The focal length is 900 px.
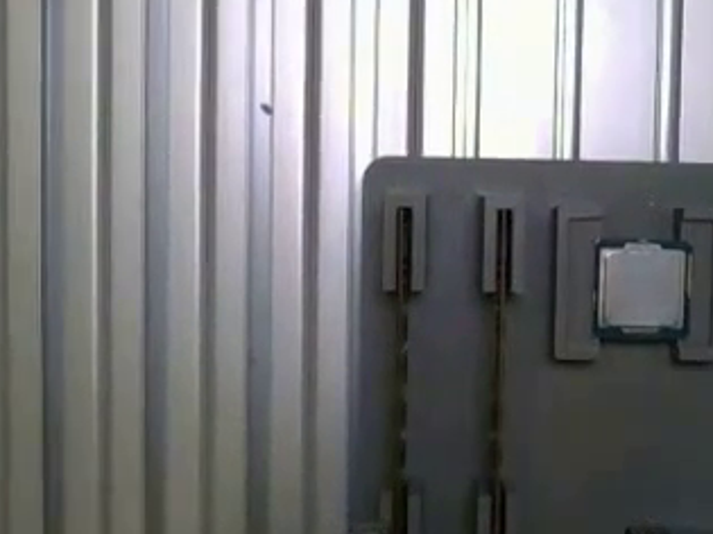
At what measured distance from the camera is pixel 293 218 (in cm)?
35.0

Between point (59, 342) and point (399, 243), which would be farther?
point (59, 342)

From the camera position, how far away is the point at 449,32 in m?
0.344

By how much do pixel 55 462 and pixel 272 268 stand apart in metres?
0.115

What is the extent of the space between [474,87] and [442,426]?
13.2 cm

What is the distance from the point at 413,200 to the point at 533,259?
5.3 cm

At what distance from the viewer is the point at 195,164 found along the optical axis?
1.154 ft

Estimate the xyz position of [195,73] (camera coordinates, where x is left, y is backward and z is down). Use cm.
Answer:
(6.1, -35.0, -7.4)

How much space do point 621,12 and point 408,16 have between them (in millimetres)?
83

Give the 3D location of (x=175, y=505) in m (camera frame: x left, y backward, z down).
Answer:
(0.070, -0.358, 0.094)

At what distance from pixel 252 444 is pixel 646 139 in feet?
0.639

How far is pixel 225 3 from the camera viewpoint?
0.349m

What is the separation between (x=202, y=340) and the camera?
1.163ft

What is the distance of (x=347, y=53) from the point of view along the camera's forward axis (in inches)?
13.64

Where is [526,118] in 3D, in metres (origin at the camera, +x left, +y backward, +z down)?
(-0.066, -0.342, -0.057)

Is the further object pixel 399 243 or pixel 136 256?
pixel 136 256

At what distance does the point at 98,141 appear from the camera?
0.354m

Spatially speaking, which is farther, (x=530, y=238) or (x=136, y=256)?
(x=136, y=256)

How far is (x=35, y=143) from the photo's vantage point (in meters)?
0.355

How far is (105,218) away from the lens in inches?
13.97

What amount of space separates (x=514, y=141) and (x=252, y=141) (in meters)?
0.101
